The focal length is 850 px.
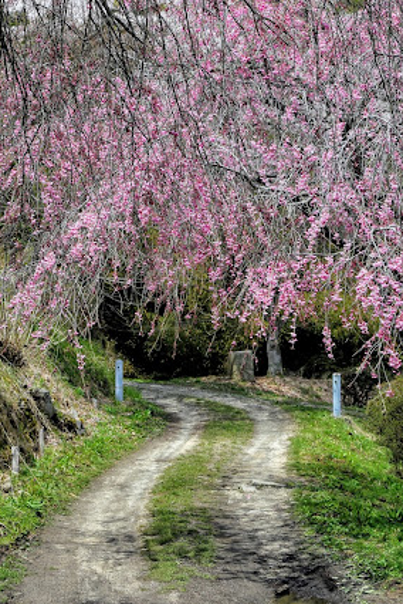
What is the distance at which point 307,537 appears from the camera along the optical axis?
957 centimetres

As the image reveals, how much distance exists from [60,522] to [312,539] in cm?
279

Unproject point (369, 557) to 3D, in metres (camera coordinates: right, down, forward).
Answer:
(1.70, 2.58, 8.93)

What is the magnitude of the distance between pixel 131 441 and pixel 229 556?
6374 mm

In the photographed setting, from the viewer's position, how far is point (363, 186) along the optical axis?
269 inches

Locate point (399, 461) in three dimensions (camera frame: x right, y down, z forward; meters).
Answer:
(3.02, 2.42, 13.35)

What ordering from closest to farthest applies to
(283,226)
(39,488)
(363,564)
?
(283,226) < (363,564) < (39,488)

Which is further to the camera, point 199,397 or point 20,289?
point 199,397

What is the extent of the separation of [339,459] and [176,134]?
1123 cm

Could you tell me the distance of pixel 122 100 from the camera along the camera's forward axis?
10.2 ft

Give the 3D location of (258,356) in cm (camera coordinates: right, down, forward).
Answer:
(174, 162, 2604)

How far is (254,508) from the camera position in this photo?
10.7m

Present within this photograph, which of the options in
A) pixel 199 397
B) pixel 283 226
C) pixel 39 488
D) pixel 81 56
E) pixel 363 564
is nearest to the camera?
pixel 81 56

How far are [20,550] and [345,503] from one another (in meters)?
4.45

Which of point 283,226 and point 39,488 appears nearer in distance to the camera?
point 283,226

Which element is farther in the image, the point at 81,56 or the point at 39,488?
the point at 39,488

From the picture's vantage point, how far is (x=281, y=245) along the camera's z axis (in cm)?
729

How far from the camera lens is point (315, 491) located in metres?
11.7

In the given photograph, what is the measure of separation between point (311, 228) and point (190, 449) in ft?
26.0

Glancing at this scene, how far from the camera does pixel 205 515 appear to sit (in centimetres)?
1017

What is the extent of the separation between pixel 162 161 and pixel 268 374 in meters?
20.4

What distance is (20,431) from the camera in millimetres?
11439

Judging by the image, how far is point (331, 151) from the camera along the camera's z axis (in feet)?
22.2
